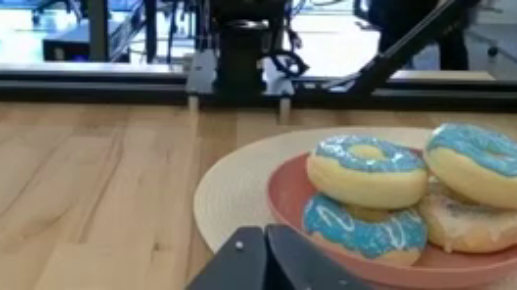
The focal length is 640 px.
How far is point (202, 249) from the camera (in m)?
0.458
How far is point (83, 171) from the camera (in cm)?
58.2
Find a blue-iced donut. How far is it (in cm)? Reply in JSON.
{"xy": [369, 171], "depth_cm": 41.8}
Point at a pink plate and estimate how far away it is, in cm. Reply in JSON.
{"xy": [447, 271], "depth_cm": 38.4}
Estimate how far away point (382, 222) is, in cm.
41.9
